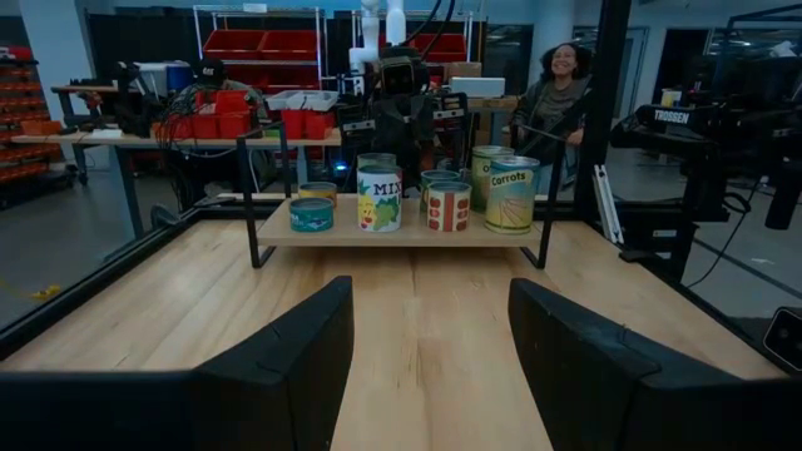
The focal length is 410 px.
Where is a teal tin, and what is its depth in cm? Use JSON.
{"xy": [313, 208], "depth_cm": 58.3}
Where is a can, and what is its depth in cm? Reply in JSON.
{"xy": [514, 169], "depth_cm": 54.5}
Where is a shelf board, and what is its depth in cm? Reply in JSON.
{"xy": [346, 236], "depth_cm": 56.7}
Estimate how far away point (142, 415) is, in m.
0.035
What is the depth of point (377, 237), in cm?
56.1
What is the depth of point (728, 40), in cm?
437.9
